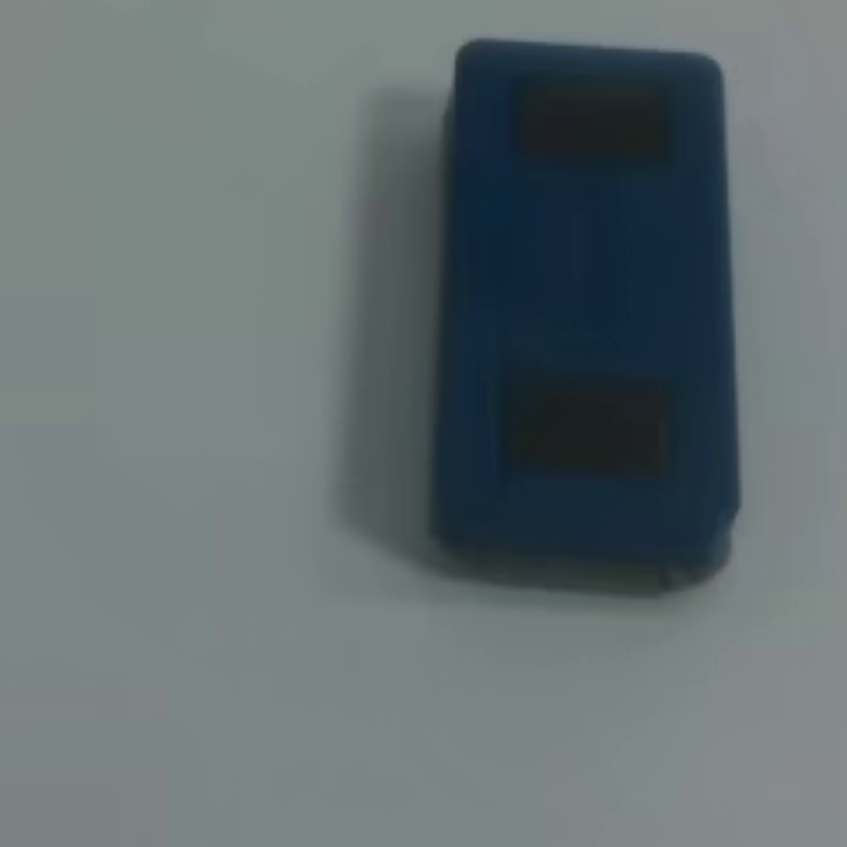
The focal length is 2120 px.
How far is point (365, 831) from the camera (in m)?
0.365
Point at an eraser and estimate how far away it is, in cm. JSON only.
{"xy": [586, 316], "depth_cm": 38.0}
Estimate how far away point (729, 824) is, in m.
0.367
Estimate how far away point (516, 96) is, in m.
0.402
